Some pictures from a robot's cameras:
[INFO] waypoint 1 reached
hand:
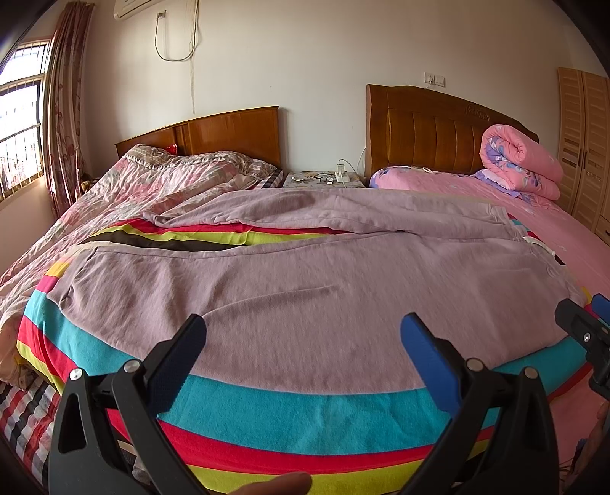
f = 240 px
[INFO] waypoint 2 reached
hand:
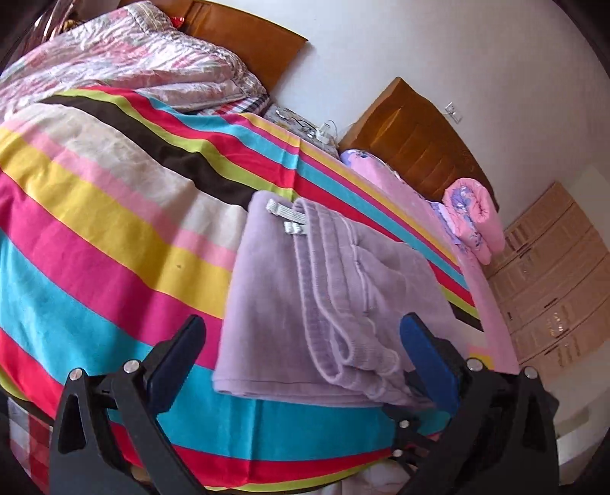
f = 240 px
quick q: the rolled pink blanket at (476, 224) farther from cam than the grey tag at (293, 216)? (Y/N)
Y.
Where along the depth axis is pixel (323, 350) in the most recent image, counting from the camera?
171mm.
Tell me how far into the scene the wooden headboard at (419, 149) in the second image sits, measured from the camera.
1421mm.
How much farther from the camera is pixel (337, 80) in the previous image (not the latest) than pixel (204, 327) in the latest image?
1181mm.
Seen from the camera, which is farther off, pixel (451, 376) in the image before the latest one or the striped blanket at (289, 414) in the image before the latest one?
The striped blanket at (289, 414) in the image before the latest one.
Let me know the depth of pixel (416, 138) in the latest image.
1372mm.
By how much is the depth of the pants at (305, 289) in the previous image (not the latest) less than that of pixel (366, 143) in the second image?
1151mm.
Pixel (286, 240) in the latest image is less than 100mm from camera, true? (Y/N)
N.
